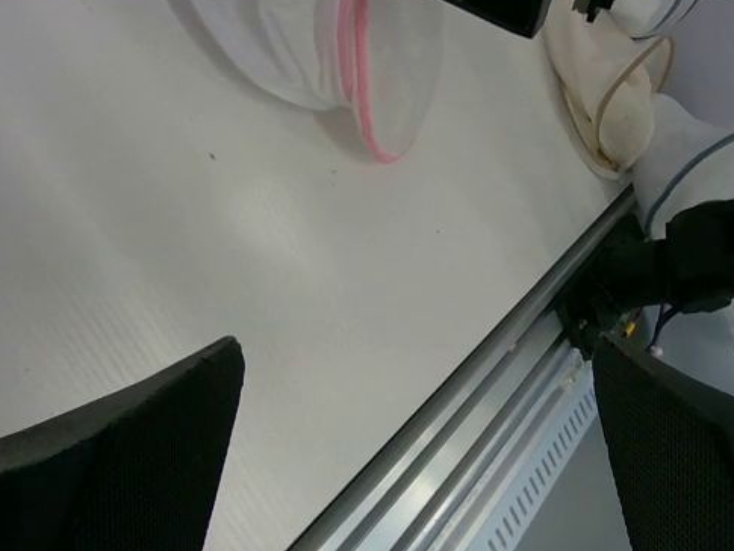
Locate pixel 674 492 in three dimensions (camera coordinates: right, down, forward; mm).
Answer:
(53, 37, 97)

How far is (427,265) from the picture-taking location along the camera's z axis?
0.44 m

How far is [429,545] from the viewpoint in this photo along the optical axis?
0.40 meters

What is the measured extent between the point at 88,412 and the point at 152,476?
15 mm

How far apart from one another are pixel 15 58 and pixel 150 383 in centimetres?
24.2

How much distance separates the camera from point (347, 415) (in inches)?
14.66

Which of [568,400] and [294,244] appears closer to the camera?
[294,244]

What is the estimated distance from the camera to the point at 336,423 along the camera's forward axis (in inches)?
14.44

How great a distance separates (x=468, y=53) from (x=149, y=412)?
0.48 metres

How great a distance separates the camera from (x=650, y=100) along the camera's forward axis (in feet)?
1.97

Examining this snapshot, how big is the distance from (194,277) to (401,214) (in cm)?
16.2

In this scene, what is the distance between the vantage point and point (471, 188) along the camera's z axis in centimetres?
48.3

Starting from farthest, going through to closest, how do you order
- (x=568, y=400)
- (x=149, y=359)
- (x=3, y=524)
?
(x=568, y=400) > (x=149, y=359) > (x=3, y=524)

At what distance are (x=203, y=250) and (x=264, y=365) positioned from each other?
0.07m

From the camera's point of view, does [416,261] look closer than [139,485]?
No

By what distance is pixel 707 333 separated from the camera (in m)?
0.74

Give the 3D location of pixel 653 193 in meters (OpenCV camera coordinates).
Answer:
(0.304, -0.088, 0.606)

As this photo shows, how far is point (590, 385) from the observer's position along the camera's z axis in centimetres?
54.8

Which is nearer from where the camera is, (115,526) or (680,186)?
(115,526)

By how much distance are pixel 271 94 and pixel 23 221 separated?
0.16m

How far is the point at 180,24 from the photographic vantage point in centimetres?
34.2

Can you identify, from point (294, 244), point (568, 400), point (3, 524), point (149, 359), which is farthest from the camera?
point (568, 400)

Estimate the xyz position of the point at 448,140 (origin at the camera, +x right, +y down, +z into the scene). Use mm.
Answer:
(66, -109, 473)
